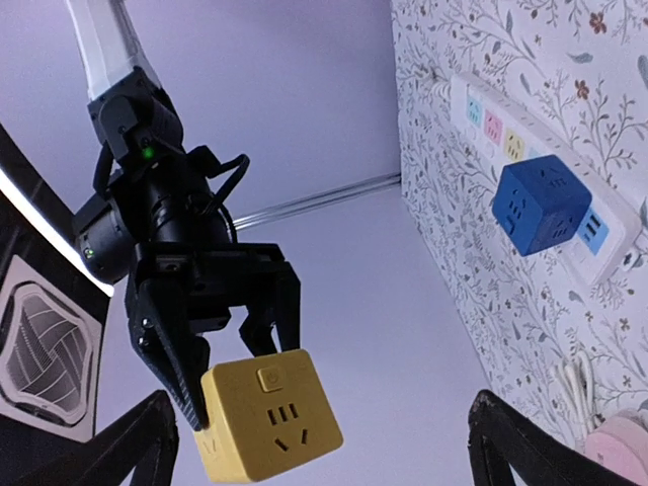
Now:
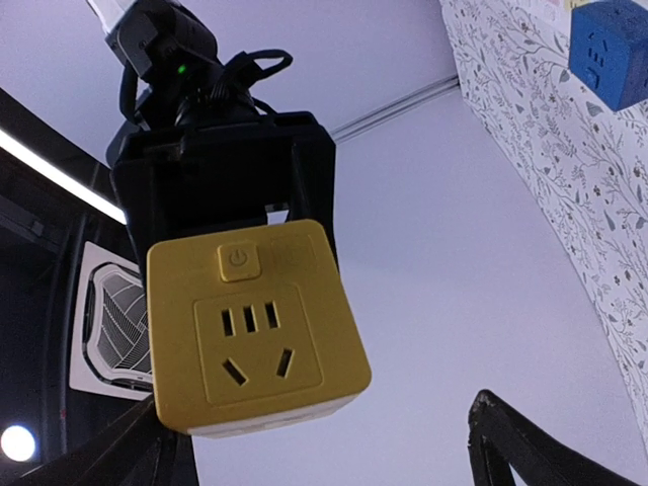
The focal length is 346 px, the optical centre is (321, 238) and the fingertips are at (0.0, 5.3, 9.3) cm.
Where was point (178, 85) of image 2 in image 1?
[143, 169]
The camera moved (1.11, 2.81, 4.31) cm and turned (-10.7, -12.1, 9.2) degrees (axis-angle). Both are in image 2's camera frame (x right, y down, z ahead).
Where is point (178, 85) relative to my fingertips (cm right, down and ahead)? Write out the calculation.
Same point in image 1: (143, 169)
Lens distortion: too large to triangulate
Depth by eye ≈ 21.9 cm
Right of the camera ≈ -10.3 cm
Down from the camera ≈ -11.0 cm
From the fingertips = (right, down, depth) - fingertips = (-10.3, -11.0, 21.9) - (0.0, 5.3, 9.3) = (-10.3, -16.3, 12.6) cm
Would the fingertips close on that exact spot? no
